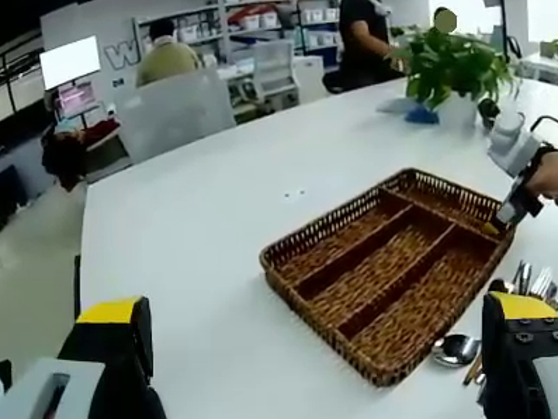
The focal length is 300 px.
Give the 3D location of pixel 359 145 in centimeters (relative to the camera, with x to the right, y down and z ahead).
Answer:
(22.5, -17.8, 80.0)

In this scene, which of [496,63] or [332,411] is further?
[496,63]

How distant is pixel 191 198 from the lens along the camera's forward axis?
0.704 meters

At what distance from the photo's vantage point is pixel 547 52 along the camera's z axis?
2174 millimetres

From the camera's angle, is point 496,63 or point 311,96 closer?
point 496,63

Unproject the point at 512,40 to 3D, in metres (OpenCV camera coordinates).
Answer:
(2.573, -1.810, 2.118)

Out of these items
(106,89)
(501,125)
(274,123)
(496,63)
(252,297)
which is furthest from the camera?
(106,89)

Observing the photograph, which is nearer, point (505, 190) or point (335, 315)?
point (335, 315)

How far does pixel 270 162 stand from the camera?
2.625ft

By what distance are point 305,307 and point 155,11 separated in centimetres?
490.9

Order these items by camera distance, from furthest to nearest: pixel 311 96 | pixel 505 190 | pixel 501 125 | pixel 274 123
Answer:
pixel 311 96, pixel 274 123, pixel 505 190, pixel 501 125

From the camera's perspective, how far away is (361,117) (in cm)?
99.0

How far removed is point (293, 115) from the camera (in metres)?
1.133

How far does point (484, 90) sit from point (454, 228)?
541 millimetres

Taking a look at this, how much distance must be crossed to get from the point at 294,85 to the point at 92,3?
3.601 metres

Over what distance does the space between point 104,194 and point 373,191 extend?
0.785m

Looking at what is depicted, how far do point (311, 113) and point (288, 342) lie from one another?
952mm

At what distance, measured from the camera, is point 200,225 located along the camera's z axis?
60.4 cm

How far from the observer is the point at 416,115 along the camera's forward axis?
870mm

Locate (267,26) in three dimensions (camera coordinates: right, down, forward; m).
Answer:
(-0.236, -2.924, 4.128)

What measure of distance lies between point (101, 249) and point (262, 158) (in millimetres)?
495

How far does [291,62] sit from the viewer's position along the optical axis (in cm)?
268.9

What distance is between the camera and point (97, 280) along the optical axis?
0.496 metres
